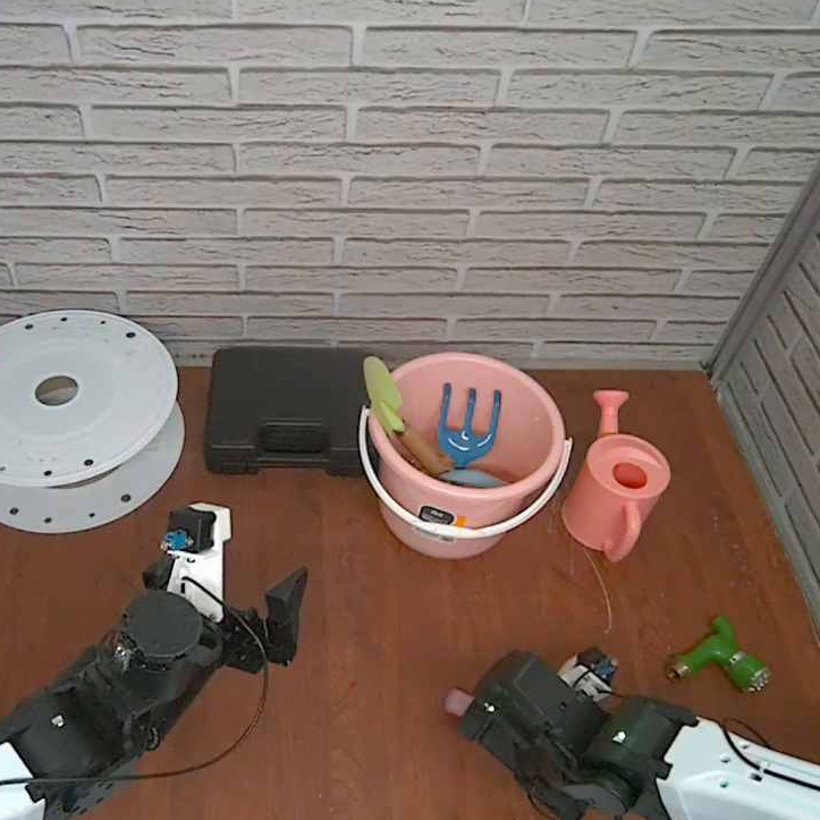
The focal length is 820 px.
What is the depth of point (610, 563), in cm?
100.6
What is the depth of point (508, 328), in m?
1.215
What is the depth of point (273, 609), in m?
0.674
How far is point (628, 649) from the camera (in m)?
0.956
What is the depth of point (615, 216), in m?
1.079
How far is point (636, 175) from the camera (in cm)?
102.3
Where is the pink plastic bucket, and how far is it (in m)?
(480, 441), 1.010 m
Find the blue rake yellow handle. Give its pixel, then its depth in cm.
(467, 445), 100.6 cm
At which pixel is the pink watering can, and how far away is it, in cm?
(617, 480), 95.1 cm
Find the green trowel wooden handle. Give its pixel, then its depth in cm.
(380, 386), 94.7 cm
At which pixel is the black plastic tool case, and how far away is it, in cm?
(265, 414), 107.6 cm
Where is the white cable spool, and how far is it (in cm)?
(73, 420), 103.1 cm
